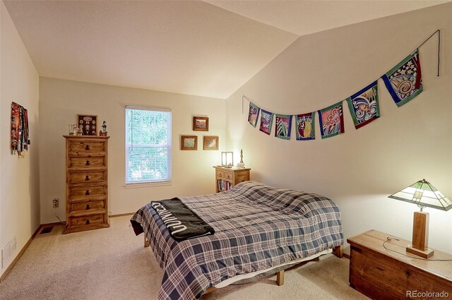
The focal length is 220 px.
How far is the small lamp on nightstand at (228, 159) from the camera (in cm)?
434.8
